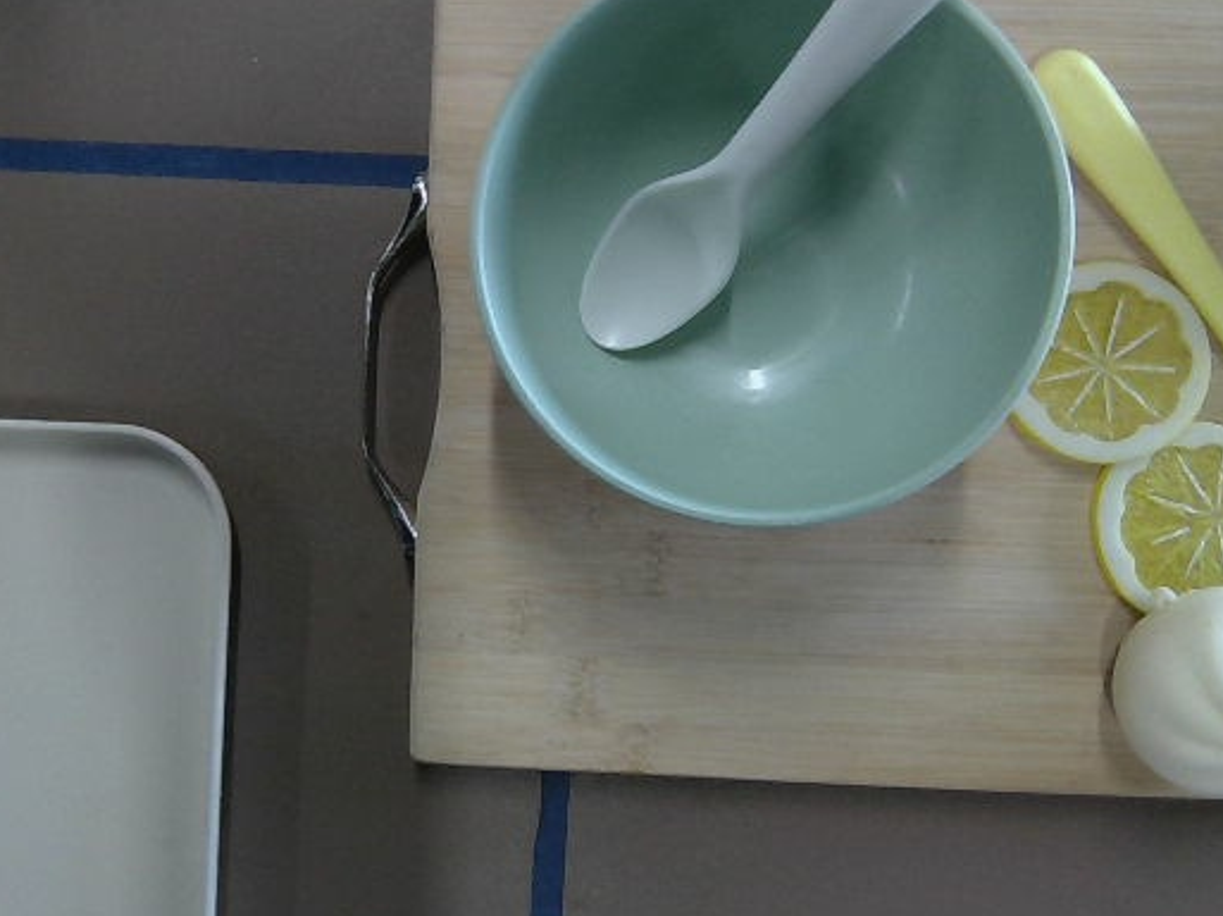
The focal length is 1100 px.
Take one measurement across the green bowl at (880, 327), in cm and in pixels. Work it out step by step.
Real size: about 13.6 cm
Opposite edges: (509, 102), (1036, 366)
Size in pixels = sqrt((1036 - 509)^2 + (366 - 102)^2) = 589 px
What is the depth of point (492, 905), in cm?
33.6
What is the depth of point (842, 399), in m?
0.291
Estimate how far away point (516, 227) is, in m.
0.276
